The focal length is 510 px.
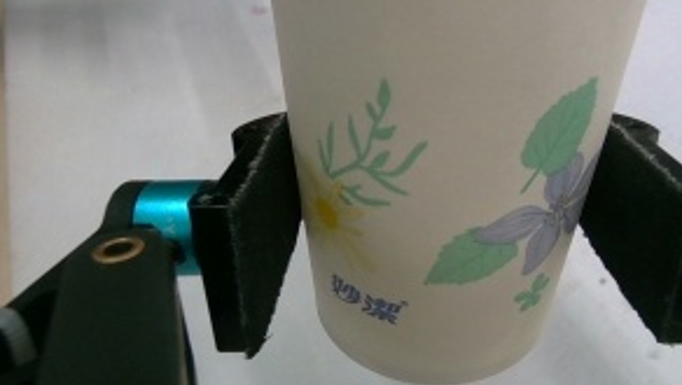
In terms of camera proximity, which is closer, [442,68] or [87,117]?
[442,68]

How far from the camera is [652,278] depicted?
7.0 centimetres

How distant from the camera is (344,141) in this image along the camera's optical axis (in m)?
0.070

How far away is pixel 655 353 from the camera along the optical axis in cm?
16.9

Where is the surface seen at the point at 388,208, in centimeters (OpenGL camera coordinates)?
(0.7, -0.2, -7.1)

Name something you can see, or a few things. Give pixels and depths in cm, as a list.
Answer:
- cup (465, 131): 6.2 cm

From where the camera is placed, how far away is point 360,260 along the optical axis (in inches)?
3.12

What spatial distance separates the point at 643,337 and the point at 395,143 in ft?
0.526

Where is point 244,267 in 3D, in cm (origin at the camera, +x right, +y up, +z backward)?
(-1.3, -1.0, -7.2)

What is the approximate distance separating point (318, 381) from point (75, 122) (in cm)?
18.3

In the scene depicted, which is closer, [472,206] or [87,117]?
[472,206]

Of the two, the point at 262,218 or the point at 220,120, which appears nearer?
the point at 262,218

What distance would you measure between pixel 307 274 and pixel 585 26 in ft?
0.513

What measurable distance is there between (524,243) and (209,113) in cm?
22.1

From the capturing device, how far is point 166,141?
254mm

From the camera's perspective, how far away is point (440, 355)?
0.275ft

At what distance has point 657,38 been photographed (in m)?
0.318

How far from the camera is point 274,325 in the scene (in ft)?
0.604
